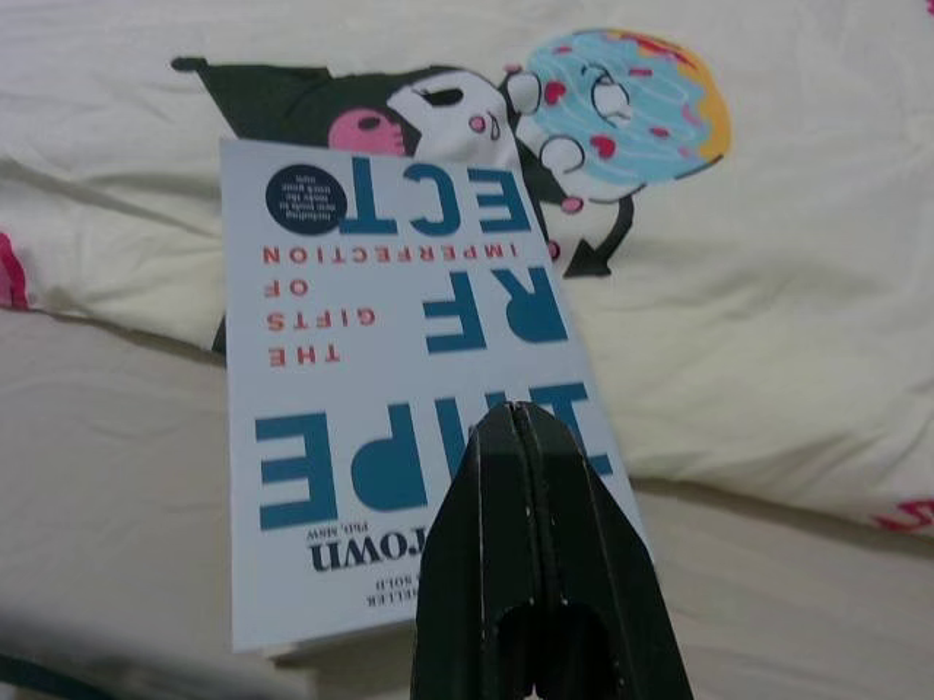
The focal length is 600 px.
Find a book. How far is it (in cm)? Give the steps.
Position in the image: (397, 306)
Endpoints: (229, 396), (596, 387)
Span in pixels = sqrt((596 - 229)^2 + (396 - 387)^2) = 367 px
True span ≈ 14.1 cm
Distance from the camera = focal length * true span / span in pixels = 600 * 14.1 / 367 = 23.1 cm
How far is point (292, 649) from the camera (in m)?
0.215
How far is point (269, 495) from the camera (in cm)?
20.1
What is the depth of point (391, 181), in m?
0.275
